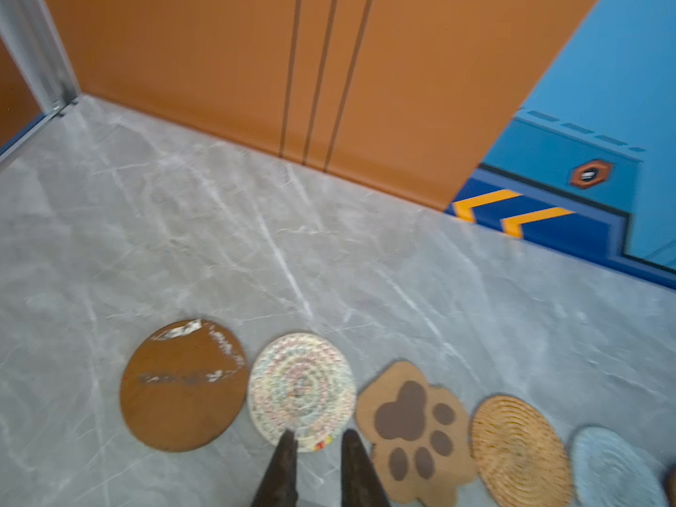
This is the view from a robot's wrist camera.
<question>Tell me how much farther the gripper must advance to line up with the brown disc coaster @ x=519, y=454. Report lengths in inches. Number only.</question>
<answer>5.7</answer>
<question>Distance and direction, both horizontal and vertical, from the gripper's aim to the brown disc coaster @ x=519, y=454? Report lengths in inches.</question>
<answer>right by 8.1, then down by 8.5</answer>
